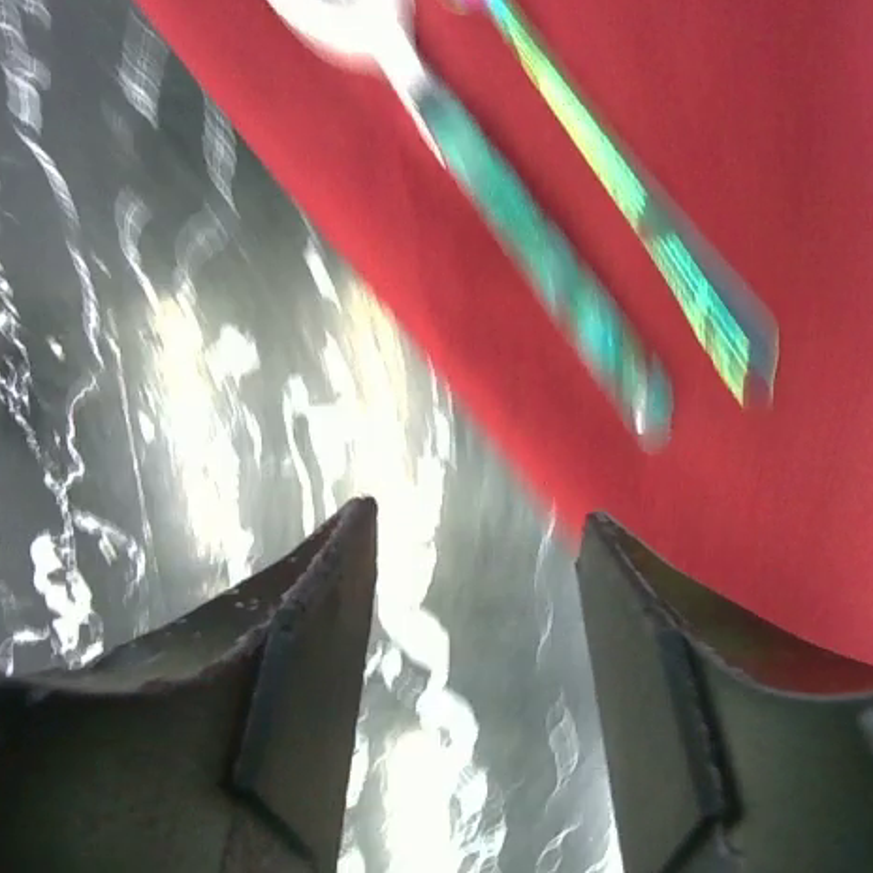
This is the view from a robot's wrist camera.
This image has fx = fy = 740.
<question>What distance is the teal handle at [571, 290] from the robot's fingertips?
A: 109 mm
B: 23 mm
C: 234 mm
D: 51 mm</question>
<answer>A</answer>
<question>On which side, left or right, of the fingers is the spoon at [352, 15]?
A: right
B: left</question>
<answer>B</answer>
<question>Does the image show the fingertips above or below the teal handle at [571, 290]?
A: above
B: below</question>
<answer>B</answer>
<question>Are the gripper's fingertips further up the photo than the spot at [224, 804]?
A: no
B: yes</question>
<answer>B</answer>
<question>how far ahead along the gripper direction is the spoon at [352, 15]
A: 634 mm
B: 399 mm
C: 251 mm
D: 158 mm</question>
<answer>D</answer>
